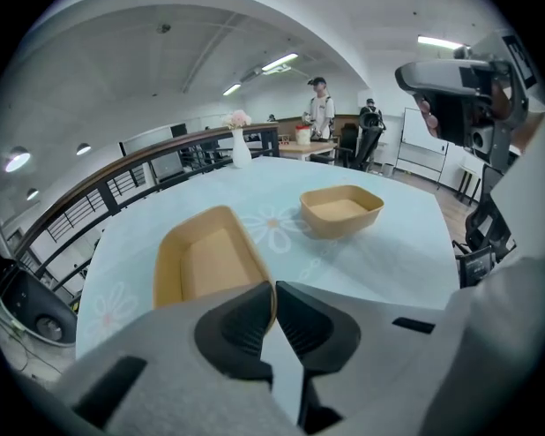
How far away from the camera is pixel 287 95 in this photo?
3711 mm

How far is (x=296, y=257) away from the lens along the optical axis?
0.20 metres

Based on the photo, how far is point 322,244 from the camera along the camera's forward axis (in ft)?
0.71

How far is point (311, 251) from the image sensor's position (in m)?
0.21

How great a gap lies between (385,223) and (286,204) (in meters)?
0.24

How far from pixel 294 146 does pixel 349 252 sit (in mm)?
1426

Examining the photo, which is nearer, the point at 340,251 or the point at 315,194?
the point at 340,251

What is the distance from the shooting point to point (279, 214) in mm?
302

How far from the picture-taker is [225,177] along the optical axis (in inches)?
22.70

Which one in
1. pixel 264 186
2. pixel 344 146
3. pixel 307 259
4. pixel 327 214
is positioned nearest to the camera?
pixel 307 259

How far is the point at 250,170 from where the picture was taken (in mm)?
619

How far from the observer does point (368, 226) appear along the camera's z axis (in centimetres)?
23.5

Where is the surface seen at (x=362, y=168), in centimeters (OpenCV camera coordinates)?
(88.6, -49.3, 113.4)

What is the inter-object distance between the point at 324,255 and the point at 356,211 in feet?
0.51

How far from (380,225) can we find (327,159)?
104.4cm

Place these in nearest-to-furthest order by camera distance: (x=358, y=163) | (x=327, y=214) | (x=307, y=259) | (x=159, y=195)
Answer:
1. (x=307, y=259)
2. (x=327, y=214)
3. (x=159, y=195)
4. (x=358, y=163)

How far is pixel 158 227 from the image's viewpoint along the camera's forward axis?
0.981ft

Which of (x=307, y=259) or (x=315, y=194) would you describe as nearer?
(x=307, y=259)

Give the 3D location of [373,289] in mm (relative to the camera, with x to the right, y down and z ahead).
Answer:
(134, 96, 140)

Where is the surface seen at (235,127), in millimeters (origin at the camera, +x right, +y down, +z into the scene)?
(-175, -436, 557)

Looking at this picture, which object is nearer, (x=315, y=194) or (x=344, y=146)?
(x=315, y=194)

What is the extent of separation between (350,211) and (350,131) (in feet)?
14.24

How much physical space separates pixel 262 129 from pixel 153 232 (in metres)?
1.01
